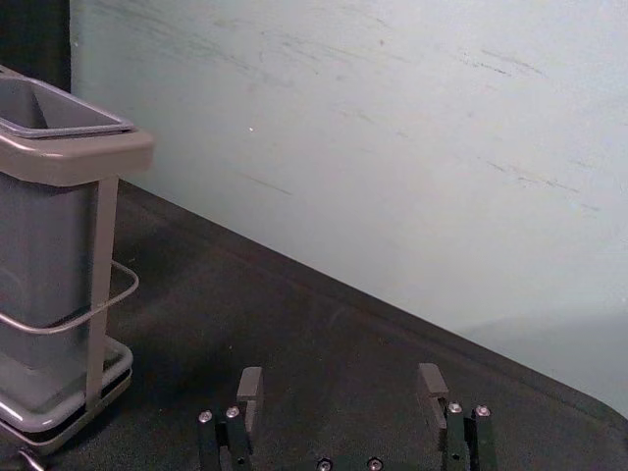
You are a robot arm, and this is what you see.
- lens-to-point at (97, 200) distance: 0.16 m
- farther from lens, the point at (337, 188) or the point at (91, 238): the point at (337, 188)
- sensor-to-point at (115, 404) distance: 0.23 m
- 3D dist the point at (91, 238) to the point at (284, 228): 0.62 m
